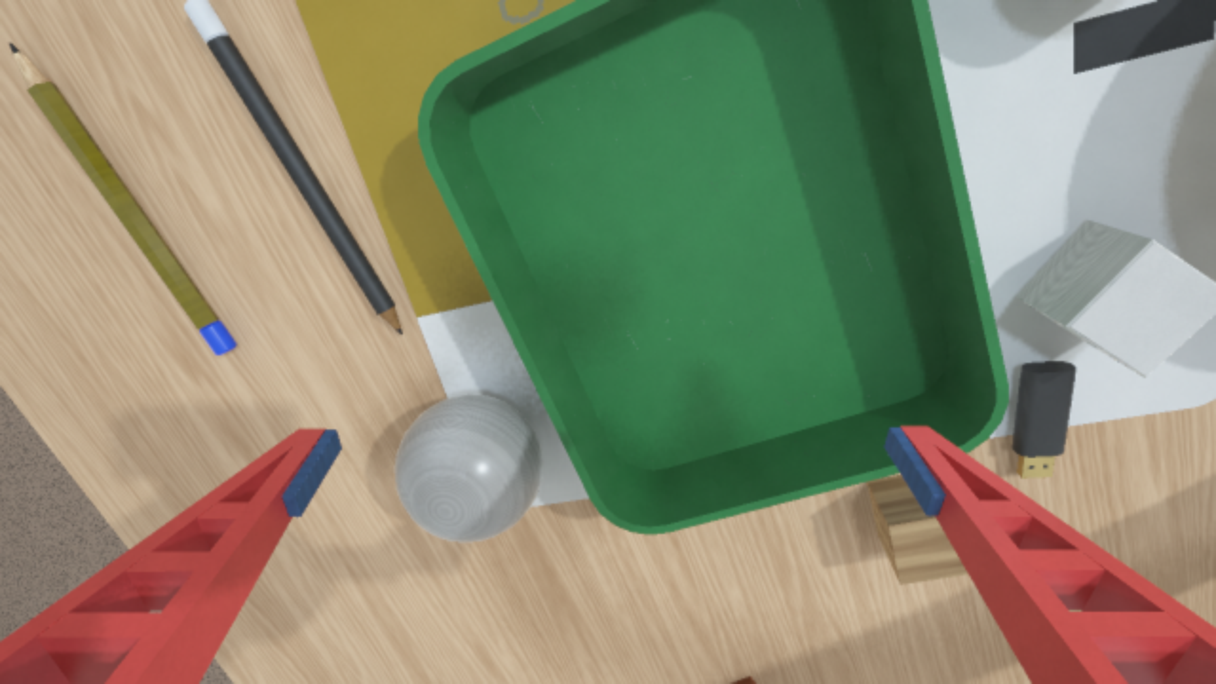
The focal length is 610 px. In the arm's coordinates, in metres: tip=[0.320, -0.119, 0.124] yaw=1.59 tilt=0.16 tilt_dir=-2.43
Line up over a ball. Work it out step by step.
Ball: at (468, 468)
Where the gripper would land: (650, 247)
Error right in the image ≈ -0.064 m
Error up in the image ≈ -0.074 m
Image right, in the arm's axes = (cos(yaw), sin(yaw)) = (cos(1.59), sin(1.59)) = (-0.019, 1.000)
Image up, in the arm's axes = (-sin(yaw), cos(yaw)) = (-1.000, -0.019)
Move = error right × image right + error up × image up = -0.064 × (-0.019, 1.000) + (-0.074) × (-1.000, -0.019) = (0.075, -0.063) m
New position = tip + move = (0.320, -0.119) + (0.075, -0.063) = (0.395, -0.182) m
Length of the move = √(0.075² + (-0.063)²) = 0.098 m
Lined up before moving (within 0.02 m)? 0.098 ≥ 0.02, so no
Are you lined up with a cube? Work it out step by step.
Cube: at (1123, 295)
Where the gripper would land: (650, 247)
Error right in the image ≈ 0.157 m
Error up in the image ≈ -0.005 m
Image right, in the arm's axes = (cos(yaw), sin(yaw)) = (cos(1.59), sin(1.59)) = (-0.019, 1.000)
Image up, in the arm's axes = (-sin(yaw), cos(yaw)) = (-1.000, -0.019)
Move = error right × image right + error up × image up = 0.157 × (-0.019, 1.000) + (-0.005) × (-1.000, -0.019) = (0.002, 0.157) m
New position = tip + move = (0.320, -0.119) + (0.002, 0.157) = (0.322, 0.038) m
Length of the move = √(0.002² + 0.157²) = 0.157 m
Lined up (within 0.02 m)? 0.157 ≥ 0.02, so no
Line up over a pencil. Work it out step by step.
Pencil: at (124, 204)
Where the gripper would land: (650, 247)
Error right in the image ≈ -0.221 m
Error up in the image ≈ 0.014 m
Image right, in the arm's axes = (cos(yaw), sin(yaw)) = (cos(1.59), sin(1.59)) = (-0.019, 1.000)
Image up, in the arm's axes = (-sin(yaw), cos(yaw)) = (-1.000, -0.019)
Move = error right × image right + error up × image up = -0.221 × (-0.019, 1.000) + 0.014 × (-1.000, -0.019) = (-0.010, -0.221) m
New position = tip + move = (0.320, -0.119) + (-0.010, -0.221) = (0.310, -0.340) m
Length of the move = √((-0.010)² + (-0.221)²) = 0.221 m
Lined up before moving (within 0.02 m)? 0.221 ≥ 0.02, so no
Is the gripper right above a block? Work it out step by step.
Block: at (911, 534)
Where the gripper would land: (650, 247)
Error right in the image ≈ 0.110 m
Error up in the image ≈ -0.110 m
Image right, in the arm's axes = (cos(yaw), sin(yaw)) = (cos(1.59), sin(1.59)) = (-0.019, 1.000)
Image up, in the arm's axes = (-sin(yaw), cos(yaw)) = (-1.000, -0.019)
Move = error right × image right + error up × image up = 0.110 × (-0.019, 1.000) + (-0.110) × (-1.000, -0.019) = (0.108, 0.112) m
New position = tip + move = (0.320, -0.119) + (0.108, 0.112) = (0.428, -0.007) m
Length of the move = √(0.108² + 0.112²) = 0.156 m
Lined up (within 0.02 m)? 0.156 ≥ 0.02, so no
